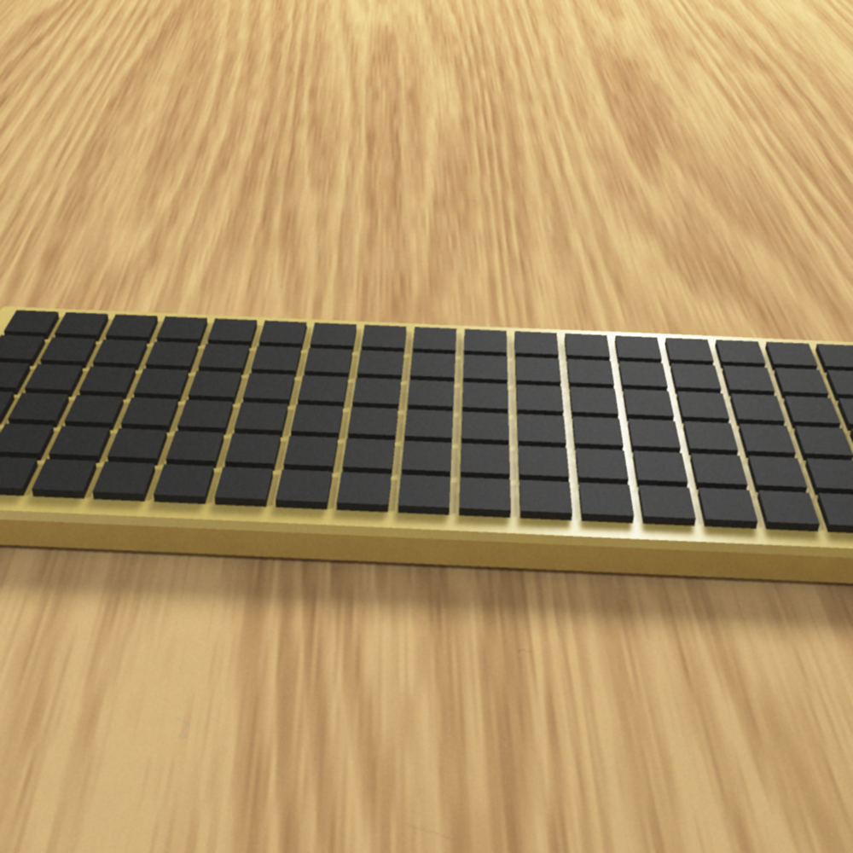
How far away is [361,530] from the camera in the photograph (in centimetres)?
40.1

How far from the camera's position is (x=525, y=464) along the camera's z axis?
1.394 ft

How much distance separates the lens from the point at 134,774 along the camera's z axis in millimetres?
337

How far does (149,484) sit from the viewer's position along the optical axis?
0.414 m

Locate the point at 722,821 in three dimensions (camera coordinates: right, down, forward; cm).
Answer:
(7.4, 9.9, 32.9)

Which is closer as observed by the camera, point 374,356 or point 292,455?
point 292,455

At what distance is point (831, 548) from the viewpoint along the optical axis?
399 millimetres

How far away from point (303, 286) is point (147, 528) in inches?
7.20

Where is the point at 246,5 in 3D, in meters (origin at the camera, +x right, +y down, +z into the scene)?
(-0.122, -0.284, 0.885)

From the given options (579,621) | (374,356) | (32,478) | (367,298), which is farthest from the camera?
(367,298)

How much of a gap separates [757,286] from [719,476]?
172mm

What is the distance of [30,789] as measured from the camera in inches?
13.07

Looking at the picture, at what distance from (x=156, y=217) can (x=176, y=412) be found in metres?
0.189

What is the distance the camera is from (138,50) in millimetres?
803

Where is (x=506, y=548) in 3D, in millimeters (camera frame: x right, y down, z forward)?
(24, 37, 401)

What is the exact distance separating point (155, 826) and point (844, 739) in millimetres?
182

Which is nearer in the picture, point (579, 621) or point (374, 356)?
point (579, 621)

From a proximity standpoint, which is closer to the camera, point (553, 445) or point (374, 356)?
point (553, 445)

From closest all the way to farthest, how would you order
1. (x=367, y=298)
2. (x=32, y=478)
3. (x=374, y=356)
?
(x=32, y=478) < (x=374, y=356) < (x=367, y=298)

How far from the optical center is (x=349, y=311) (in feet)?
1.772

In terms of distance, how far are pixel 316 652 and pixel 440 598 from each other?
0.043 metres

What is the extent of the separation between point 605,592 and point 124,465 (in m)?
0.157

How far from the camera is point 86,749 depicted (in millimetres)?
343
